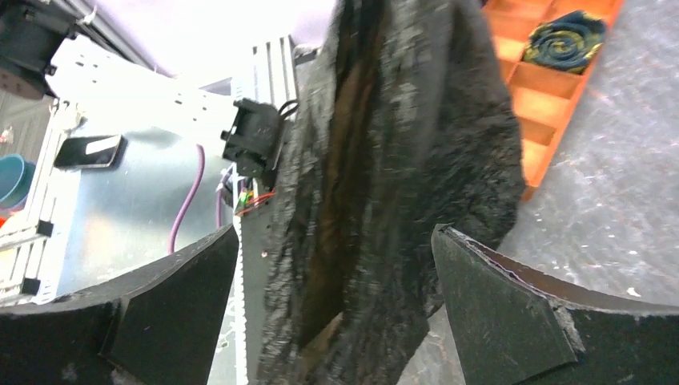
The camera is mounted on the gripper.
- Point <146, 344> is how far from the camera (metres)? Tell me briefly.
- 0.079m or so.
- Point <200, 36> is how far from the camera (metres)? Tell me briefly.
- 0.666m or so.
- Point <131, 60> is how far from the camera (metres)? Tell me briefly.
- 0.645m or so.
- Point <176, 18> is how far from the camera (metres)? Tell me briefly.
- 0.626m or so.
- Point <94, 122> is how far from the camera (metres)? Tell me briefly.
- 0.745m or so.
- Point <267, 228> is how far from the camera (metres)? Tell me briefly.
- 0.525m or so.
